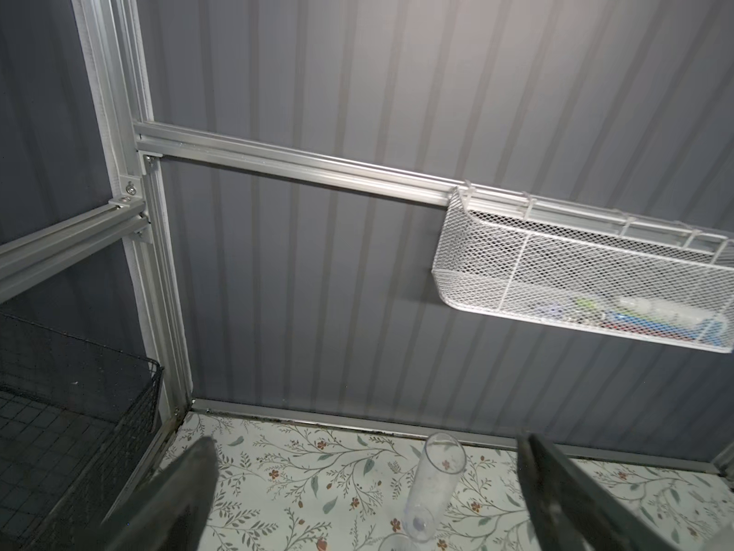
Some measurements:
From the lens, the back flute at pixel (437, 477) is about 33.0 centimetres away.
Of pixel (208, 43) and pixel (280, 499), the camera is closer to pixel (208, 43).
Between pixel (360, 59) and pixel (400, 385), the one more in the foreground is pixel (360, 59).
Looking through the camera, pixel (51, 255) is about 31.5 centimetres away.
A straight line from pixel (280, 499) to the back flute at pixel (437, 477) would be 30.1 centimetres long.
